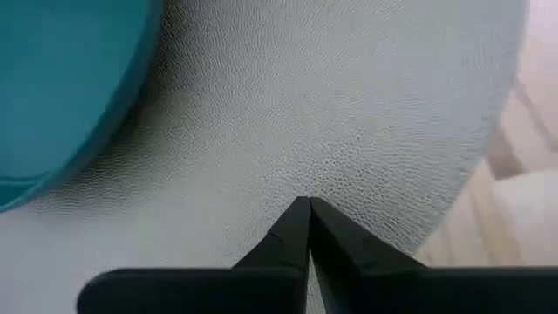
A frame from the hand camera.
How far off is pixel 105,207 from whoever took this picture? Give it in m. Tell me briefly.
From the viewpoint of this photo, pixel 105,207 is 0.148 m away.

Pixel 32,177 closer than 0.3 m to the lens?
yep

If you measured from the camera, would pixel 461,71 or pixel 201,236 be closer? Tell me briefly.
Comparing pixel 461,71 with pixel 201,236, the nearer to the camera is pixel 461,71.

